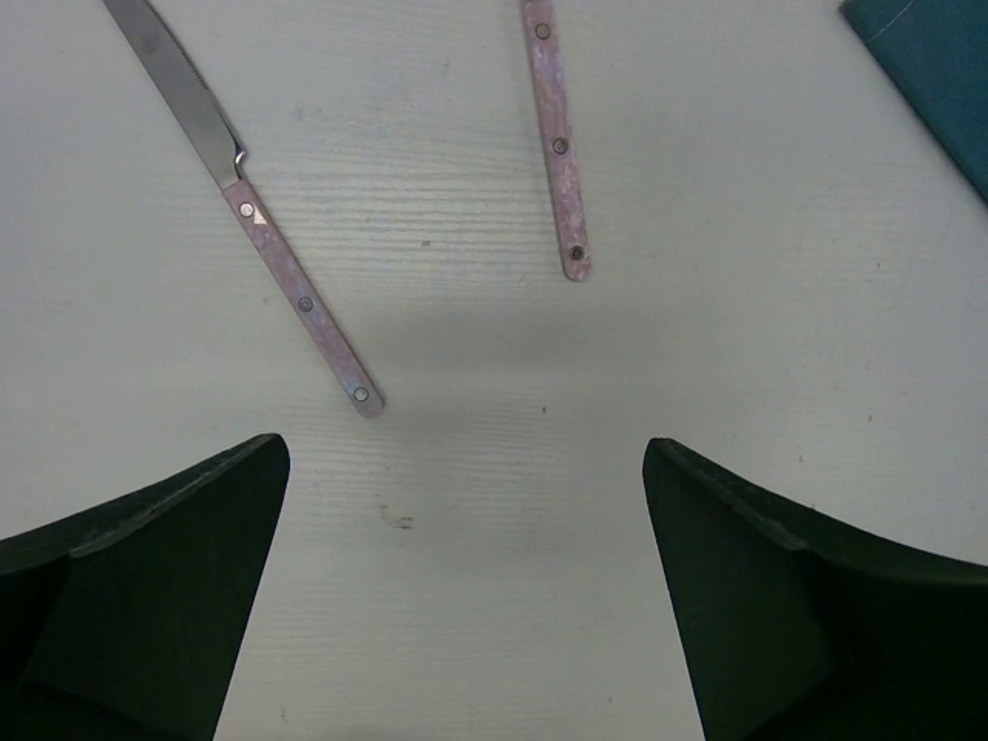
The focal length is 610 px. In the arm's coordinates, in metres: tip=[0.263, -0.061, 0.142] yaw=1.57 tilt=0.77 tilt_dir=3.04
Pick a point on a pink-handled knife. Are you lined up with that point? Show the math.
Pink-handled knife: at (247, 201)
Where the gripper would land, going straight down: (449, 385)
Error right in the picture ~ -0.086 m
Error up in the picture ~ 0.080 m
Picture right, in the arm's axes = (cos(yaw), sin(yaw)) = (cos(1.57), sin(1.57)) = (0.001, 1.000)
Picture up, in the arm's axes = (-sin(yaw), cos(yaw)) = (-1.000, 0.001)
Move = error right * picture right + error up * picture up = -0.086 * (0.001, 1.000) + 0.080 * (-1.000, 0.001) = (-0.080, -0.086) m
Target = tip + move = (0.263, -0.061) + (-0.080, -0.086) = (0.183, -0.147) m
Length of the move = sqrt((-0.080)**2 + (-0.086)**2) = 0.117 m
Lined up (within 0.02 m)? 0.117 >= 0.02, so no
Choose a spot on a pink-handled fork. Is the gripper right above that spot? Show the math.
Pink-handled fork: at (554, 139)
Where the gripper would land, going straight down: (449, 385)
Error right in the picture ~ 0.045 m
Error up in the picture ~ 0.107 m
Picture right, in the arm's axes = (cos(yaw), sin(yaw)) = (cos(1.57), sin(1.57)) = (0.001, 1.000)
Picture up, in the arm's axes = (-sin(yaw), cos(yaw)) = (-1.000, 0.001)
Move = error right * picture right + error up * picture up = 0.045 * (0.001, 1.000) + 0.107 * (-1.000, 0.001) = (-0.107, 0.045) m
Target = tip + move = (0.263, -0.061) + (-0.107, 0.045) = (0.156, -0.016) m
Length of the move = sqrt((-0.107)**2 + 0.045**2) = 0.116 m
Lined up (within 0.02 m)? 0.116 >= 0.02, so no
